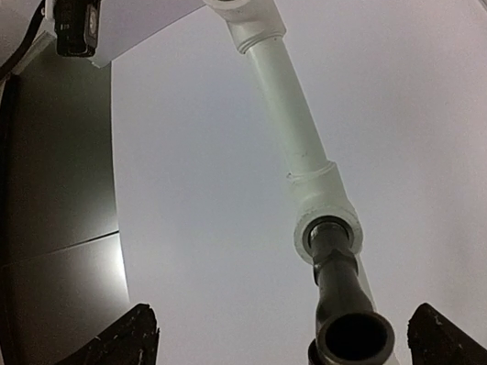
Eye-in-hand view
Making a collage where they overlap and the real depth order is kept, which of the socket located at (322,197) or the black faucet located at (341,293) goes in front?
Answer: the black faucet
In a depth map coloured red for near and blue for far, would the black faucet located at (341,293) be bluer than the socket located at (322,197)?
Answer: no
